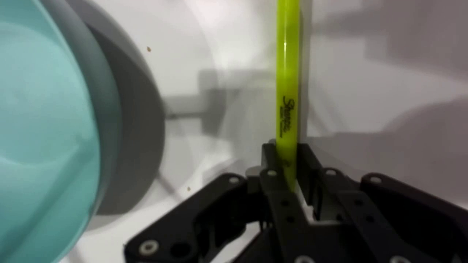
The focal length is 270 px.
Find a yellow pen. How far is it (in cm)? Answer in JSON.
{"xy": [288, 73], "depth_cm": 14.7}
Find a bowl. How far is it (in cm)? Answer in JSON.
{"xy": [44, 109], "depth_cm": 17.2}
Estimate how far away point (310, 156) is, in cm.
15.0
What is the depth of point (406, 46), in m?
0.163
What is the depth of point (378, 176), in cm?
12.2
